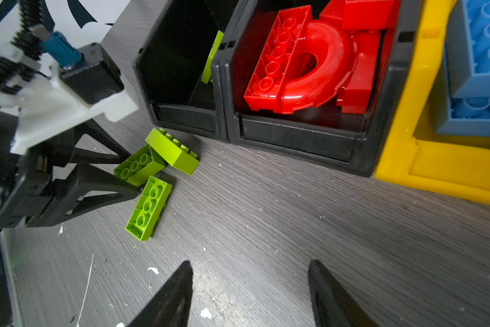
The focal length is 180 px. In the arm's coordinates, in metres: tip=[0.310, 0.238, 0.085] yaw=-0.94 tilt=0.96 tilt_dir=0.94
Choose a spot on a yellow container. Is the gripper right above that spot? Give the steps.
Yellow container: pixel (458, 166)
Spot straight below the gripper: (284, 262)
Error right in the picture ≈ 0.109 m
Error up in the picture ≈ 0.046 m
Picture right, in the arm's axes = (cos(yaw), sin(yaw)) = (cos(-0.94), sin(-0.94)) = (0.590, -0.808)
Picture up, in the arm's axes = (-sin(yaw), cos(yaw)) = (0.808, 0.590)
Move = error right * picture right + error up * picture up = 0.109 * (0.590, -0.808) + 0.046 * (0.808, 0.590) = (0.101, -0.061) m
Goal = tip + move = (0.310, 0.238) + (0.101, -0.061) = (0.411, 0.177) m
Distance to move = sqrt(0.101^2 + (-0.061)^2) = 0.118 m
Lined up (within 0.02 m)? 0.118 >= 0.02, so no
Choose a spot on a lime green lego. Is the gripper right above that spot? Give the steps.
Lime green lego: pixel (158, 189)
Spot straight below the gripper: (284, 262)
Error right in the picture ≈ -0.142 m
Error up in the picture ≈ 0.072 m
Picture right, in the arm's axes = (cos(yaw), sin(yaw)) = (cos(-0.94), sin(-0.94)) = (0.590, -0.808)
Picture up, in the arm's axes = (-sin(yaw), cos(yaw)) = (0.808, 0.590)
Move = error right * picture right + error up * picture up = -0.142 * (0.590, -0.808) + 0.072 * (0.808, 0.590) = (-0.026, 0.157) m
Goal = tip + move = (0.310, 0.238) + (-0.026, 0.157) = (0.284, 0.395) m
Distance to move = sqrt((-0.026)^2 + 0.157^2) = 0.159 m
Lined up (within 0.02 m)? 0.159 >= 0.02, so no
